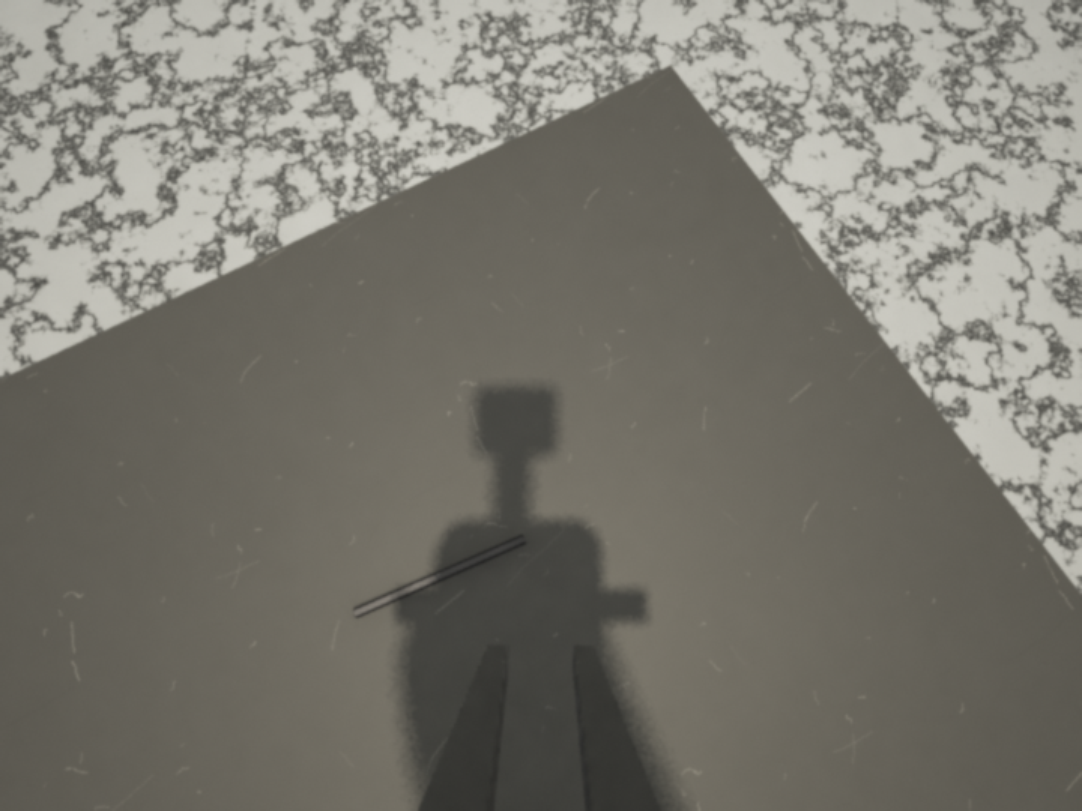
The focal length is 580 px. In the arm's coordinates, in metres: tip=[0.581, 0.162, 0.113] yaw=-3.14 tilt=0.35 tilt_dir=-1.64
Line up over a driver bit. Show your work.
Driver bit: pixel (438, 575)
Going straight down, the gripper lands at: (534, 621)
Gap right in the picture ~ -0.035 m
Gap up in the picture ~ 0.015 m
Picture right, in the arm's axes = (cos(yaw), sin(yaw)) = (cos(-3.14), sin(-3.14)) = (-1.000, -0.002)
Picture up, in the arm's axes = (-sin(yaw), cos(yaw)) = (0.002, -1.000)
Move = gap right * picture right + gap up * picture up = -0.035 * (-1.000, -0.002) + 0.015 * (0.002, -1.000) = (0.035, -0.015) m
Target = tip + move = (0.581, 0.162) + (0.035, -0.015) = (0.616, 0.147) m
Length of the move = sqrt(0.035**2 + (-0.015)**2) = 0.038 m
Lined up already (within 0.02 m)? 0.038 >= 0.02, so no
